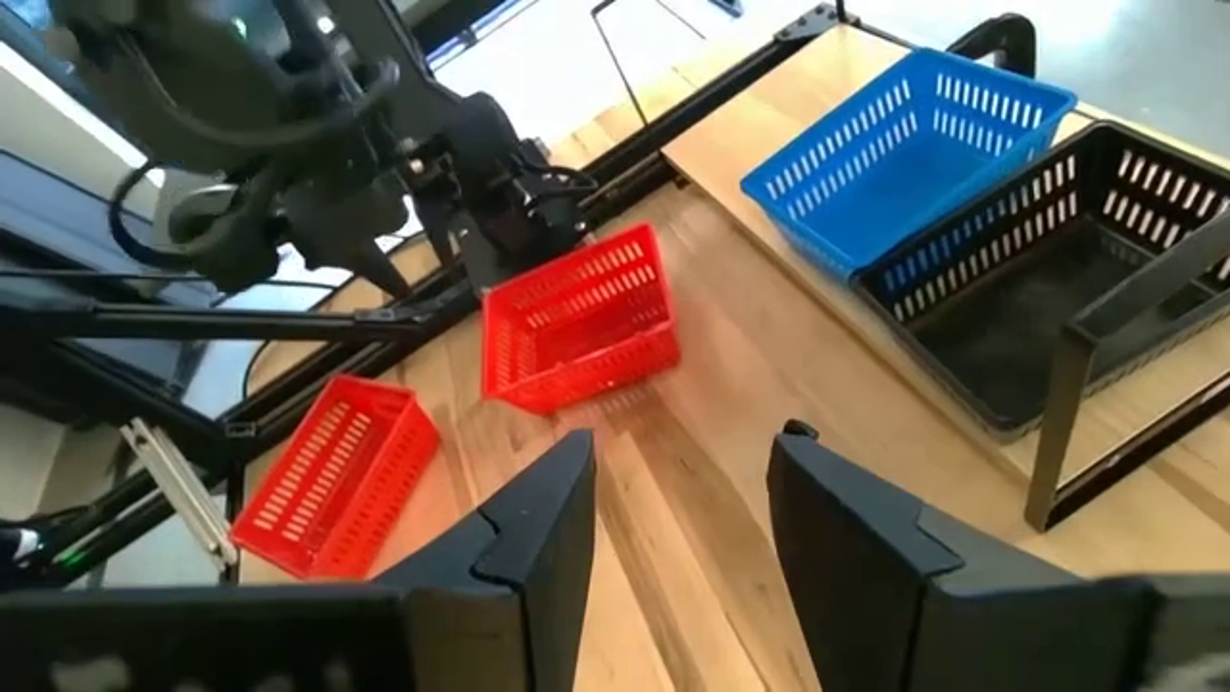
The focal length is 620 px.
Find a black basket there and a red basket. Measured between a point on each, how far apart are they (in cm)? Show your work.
Black basket there: at (1023, 271), depth ≈ 34.2 cm
Red basket: at (318, 518), depth ≈ 51.4 cm
Gap across the image ≈ 51.0 cm
Depth gap = 51.4 - 34.2 = 17.2 cm
Distance = √(gap across the image² + depth gap²) = √(51.0² + 17.2²) = 53.8 cm
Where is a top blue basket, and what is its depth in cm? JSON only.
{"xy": [936, 131], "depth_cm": 42.2}
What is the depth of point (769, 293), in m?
0.468
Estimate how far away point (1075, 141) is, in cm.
31.2
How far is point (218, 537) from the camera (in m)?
0.544
